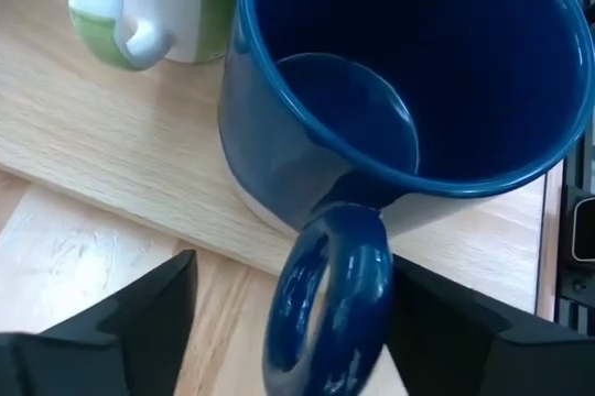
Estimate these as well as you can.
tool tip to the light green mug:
9.3 cm
